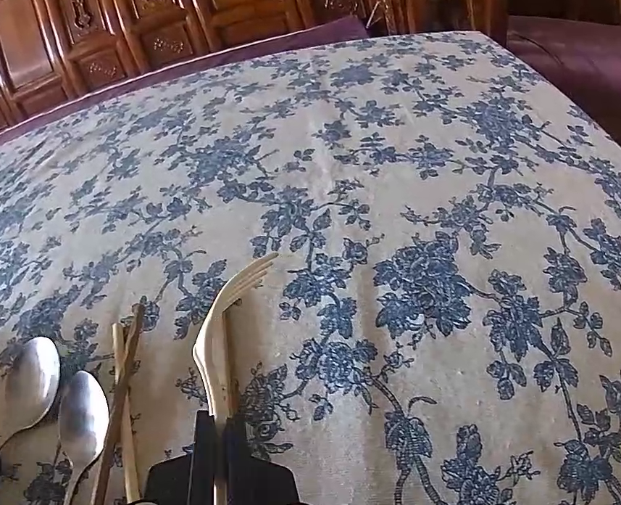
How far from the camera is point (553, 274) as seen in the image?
0.675 ft

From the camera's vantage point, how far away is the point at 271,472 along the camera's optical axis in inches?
3.54

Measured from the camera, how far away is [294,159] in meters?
0.330

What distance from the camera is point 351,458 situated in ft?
0.505

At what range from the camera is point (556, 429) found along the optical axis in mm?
147

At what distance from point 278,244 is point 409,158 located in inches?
4.64

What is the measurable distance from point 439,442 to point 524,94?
0.343 metres

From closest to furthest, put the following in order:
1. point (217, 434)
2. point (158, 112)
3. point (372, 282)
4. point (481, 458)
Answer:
point (217, 434)
point (481, 458)
point (372, 282)
point (158, 112)

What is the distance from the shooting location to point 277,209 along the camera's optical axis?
284 mm

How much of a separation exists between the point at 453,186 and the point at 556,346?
0.128 m

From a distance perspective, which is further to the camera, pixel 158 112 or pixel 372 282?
pixel 158 112

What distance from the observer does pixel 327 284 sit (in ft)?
0.742

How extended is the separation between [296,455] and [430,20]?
65.2cm

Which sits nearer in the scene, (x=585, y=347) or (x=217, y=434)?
(x=217, y=434)

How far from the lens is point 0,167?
51.9 centimetres

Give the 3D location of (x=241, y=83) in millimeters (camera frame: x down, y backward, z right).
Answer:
(-202, -499, -73)

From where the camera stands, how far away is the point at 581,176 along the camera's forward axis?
26.4 centimetres

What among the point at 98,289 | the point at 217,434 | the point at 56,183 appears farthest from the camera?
the point at 56,183

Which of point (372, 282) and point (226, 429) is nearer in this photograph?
point (226, 429)

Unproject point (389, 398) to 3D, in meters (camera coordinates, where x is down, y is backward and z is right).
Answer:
(0.057, -0.171, 0.033)

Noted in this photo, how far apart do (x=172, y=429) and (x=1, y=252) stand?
0.268 metres

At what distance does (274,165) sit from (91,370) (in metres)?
0.196

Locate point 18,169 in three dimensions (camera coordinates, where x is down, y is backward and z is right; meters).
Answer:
(-0.122, -0.483, -0.368)
